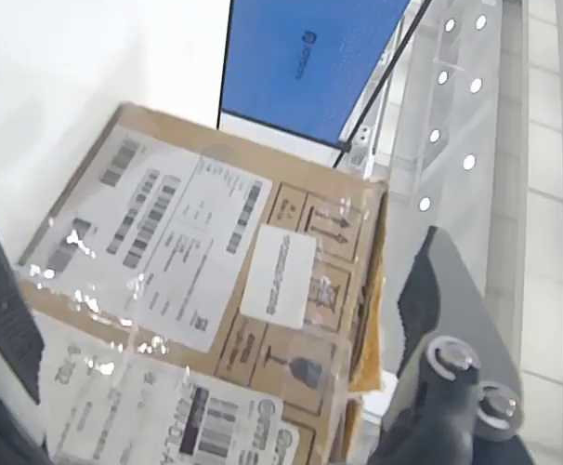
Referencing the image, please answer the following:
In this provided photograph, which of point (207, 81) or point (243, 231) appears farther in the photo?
point (207, 81)

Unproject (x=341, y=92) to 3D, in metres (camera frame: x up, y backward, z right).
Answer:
(0.898, -2.902, 0.381)

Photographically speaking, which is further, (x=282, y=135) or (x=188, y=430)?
(x=282, y=135)

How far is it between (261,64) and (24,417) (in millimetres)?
3020

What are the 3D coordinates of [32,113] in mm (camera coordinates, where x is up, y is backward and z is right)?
(48, -164, -101)

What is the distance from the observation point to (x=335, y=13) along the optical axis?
2.447 meters

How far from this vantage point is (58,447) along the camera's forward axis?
0.167 metres

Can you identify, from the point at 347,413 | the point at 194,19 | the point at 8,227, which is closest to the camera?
the point at 8,227

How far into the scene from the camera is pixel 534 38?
6259mm

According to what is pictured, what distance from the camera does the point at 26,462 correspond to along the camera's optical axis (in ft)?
0.212

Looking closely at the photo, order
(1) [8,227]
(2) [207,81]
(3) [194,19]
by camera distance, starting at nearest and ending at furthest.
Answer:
(1) [8,227], (3) [194,19], (2) [207,81]

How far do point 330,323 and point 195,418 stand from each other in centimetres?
7.5

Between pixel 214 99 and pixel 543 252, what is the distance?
6.170 m

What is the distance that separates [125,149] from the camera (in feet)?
0.780

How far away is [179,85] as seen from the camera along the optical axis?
350mm

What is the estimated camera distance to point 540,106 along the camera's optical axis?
6.131 m

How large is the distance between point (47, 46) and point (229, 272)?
0.128 meters

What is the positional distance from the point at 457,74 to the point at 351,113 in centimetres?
454.5

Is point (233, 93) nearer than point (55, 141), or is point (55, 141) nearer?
point (55, 141)

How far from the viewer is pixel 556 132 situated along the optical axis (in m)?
6.106

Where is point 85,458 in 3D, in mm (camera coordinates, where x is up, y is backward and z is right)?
(-91, -169, -77)

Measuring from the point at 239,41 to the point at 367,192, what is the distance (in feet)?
9.176

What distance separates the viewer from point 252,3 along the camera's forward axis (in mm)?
2511
